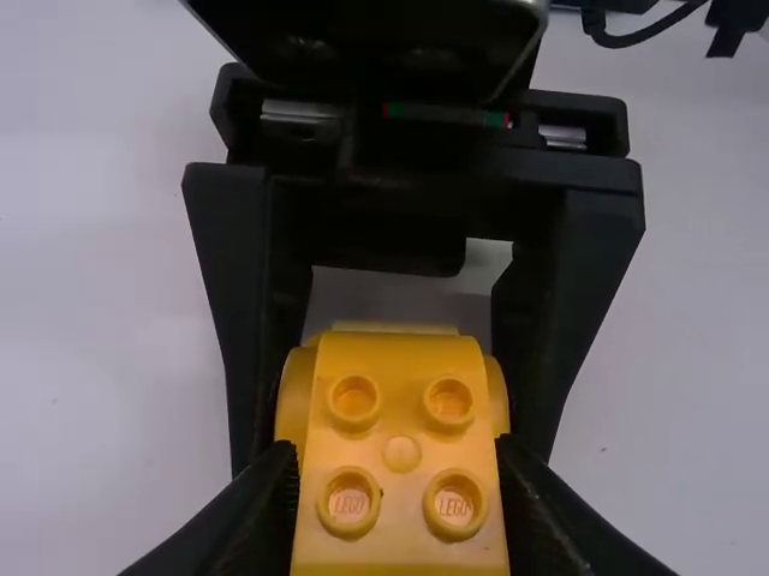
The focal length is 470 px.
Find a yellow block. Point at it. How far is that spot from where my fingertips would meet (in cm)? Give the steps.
Where the fingertips would meet: at (397, 462), depth ≈ 9.5 cm
Yellow block: at (391, 417), depth ≈ 8.6 cm
Ahead = object depth - fingertip depth = 8.6 - 9.5 = -0.9 cm
Right of the fingertips ≈ -0.1 cm
Down from the fingertips ≈ -1.2 cm
Straight-line distance = √(ahead² + right² + down²) = √((-0.9)² + (-0.1)² + (-1.2)²) = 1.5 cm
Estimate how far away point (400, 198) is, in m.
0.11
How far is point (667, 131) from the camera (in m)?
0.25
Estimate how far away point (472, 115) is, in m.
0.10
